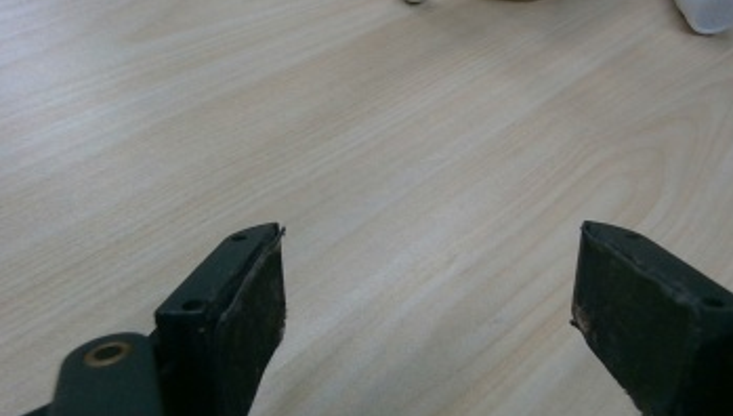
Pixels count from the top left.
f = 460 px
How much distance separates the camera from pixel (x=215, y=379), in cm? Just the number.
6.6
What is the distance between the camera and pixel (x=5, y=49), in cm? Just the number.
18.9
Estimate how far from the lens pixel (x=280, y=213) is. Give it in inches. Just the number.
5.9
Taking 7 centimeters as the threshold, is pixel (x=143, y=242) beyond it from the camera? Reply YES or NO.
YES.
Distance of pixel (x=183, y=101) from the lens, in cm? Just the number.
17.9
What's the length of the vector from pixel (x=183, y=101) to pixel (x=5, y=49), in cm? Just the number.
7.7
